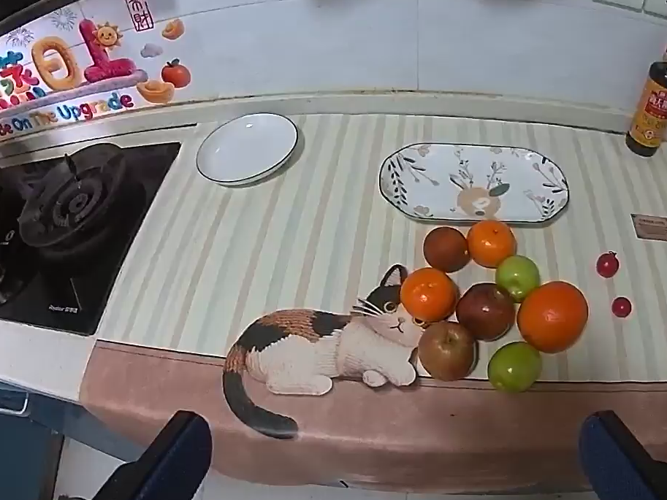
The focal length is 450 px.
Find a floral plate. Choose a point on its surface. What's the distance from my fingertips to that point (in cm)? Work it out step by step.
Where the fingertips would meet: at (393, 399), depth: about 13.1 cm
Floral plate: at (428, 179), depth: about 65.3 cm
Forward = object depth - fingertip depth = 65.3 - 13.1 = 52.2 cm
Right of the fingertips: about 5.1 cm
Down from the fingertips: about -18.7 cm
Straight-line distance = sqrt(forward^2 + right^2 + down^2) = sqrt(52.2^2 + 5.1^2 + (-18.7)^2) = 55.7 cm
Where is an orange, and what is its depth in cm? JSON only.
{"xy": [554, 314], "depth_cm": 46.5}
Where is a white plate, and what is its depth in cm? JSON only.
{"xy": [242, 150], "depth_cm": 71.0}
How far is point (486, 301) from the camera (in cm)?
48.5
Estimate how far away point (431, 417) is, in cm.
47.2
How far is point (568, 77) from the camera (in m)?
0.662
